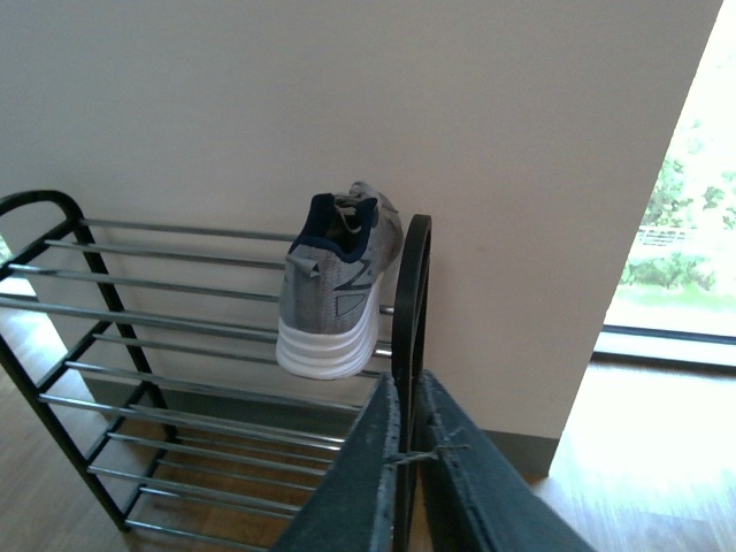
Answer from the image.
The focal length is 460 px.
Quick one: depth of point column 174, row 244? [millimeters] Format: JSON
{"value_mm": 633}
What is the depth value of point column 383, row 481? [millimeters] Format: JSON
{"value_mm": 67}
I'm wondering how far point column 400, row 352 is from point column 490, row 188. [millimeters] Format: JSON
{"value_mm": 236}
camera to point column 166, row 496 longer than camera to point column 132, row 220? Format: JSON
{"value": true}
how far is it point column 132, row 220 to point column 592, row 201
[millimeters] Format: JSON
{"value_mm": 588}
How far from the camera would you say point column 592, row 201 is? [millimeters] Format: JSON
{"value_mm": 516}
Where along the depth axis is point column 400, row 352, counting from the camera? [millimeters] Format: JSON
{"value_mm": 399}
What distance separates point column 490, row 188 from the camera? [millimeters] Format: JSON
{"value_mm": 521}
